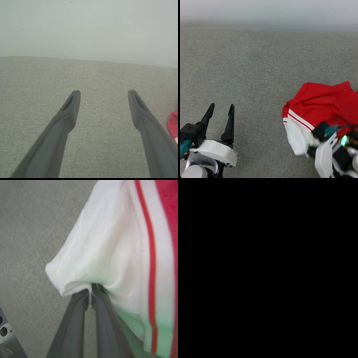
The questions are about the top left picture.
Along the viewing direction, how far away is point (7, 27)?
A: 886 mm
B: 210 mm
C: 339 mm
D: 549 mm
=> D
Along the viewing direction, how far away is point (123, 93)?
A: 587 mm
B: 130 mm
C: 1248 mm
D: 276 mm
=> D
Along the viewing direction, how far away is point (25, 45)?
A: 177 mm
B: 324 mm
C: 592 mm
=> C
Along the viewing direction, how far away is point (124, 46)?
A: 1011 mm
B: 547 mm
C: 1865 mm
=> B
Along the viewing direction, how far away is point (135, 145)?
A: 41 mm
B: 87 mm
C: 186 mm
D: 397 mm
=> C
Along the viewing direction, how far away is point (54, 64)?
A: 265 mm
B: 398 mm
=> B
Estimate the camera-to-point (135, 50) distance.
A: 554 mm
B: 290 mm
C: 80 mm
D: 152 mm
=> A
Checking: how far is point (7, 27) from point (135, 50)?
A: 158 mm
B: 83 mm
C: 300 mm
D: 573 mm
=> D
